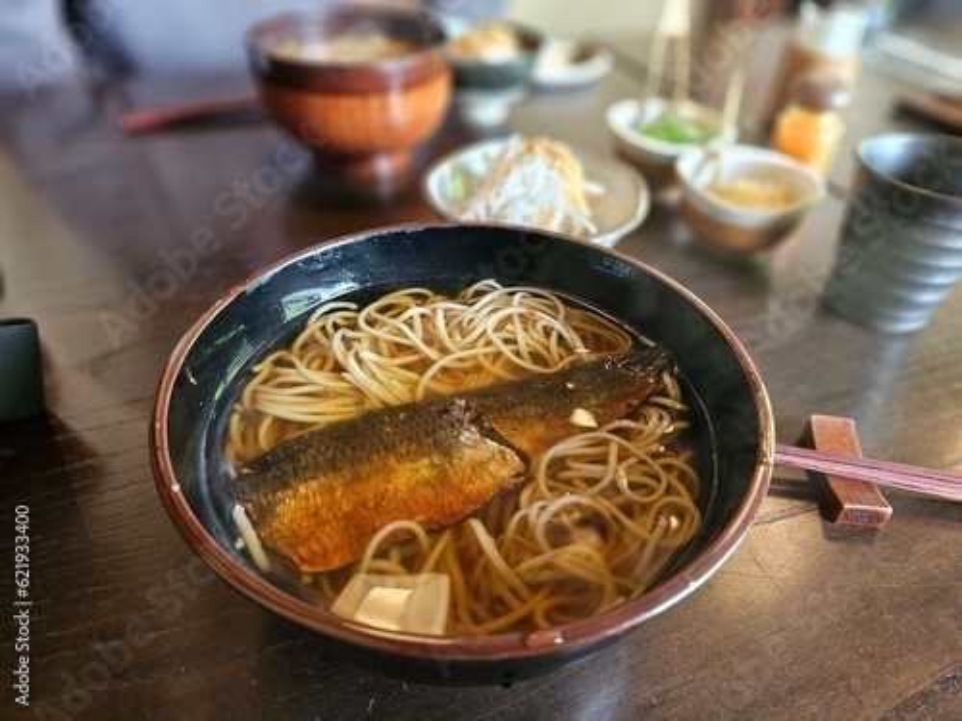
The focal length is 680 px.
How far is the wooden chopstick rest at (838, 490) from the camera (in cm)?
30.4
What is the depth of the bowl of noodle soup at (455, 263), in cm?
27.6
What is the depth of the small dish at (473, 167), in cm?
45.5
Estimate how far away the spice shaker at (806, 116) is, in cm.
51.9
